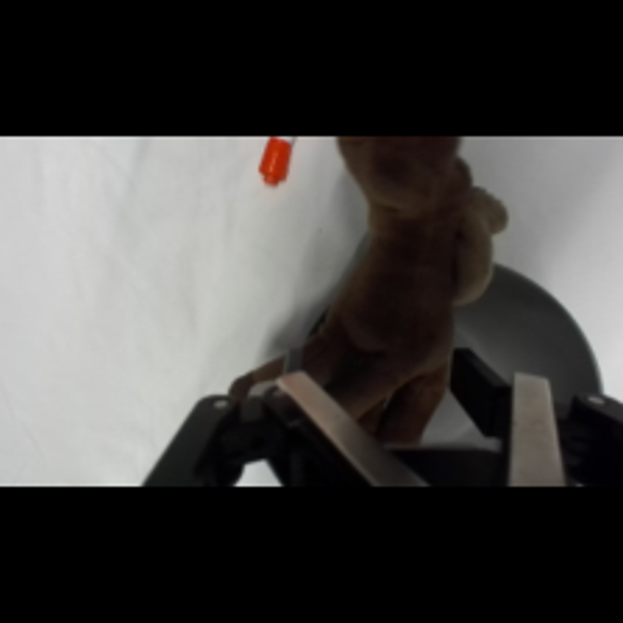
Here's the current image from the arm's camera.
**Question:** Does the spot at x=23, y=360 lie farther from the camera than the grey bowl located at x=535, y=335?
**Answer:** Yes.

